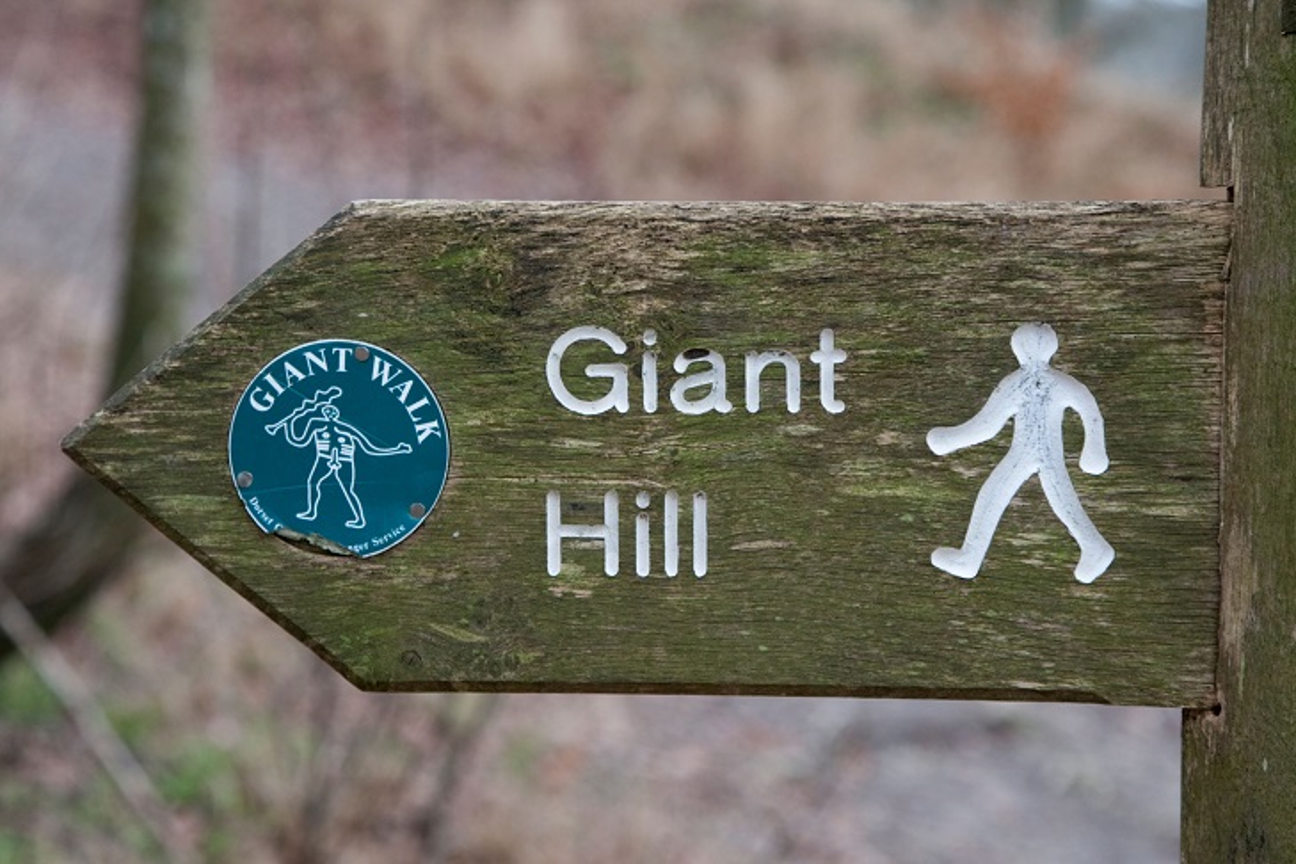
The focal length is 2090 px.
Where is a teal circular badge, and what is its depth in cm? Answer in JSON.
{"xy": [340, 447], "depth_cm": 70.9}
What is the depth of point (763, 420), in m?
0.703
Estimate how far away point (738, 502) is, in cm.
70.4
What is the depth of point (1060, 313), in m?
0.696
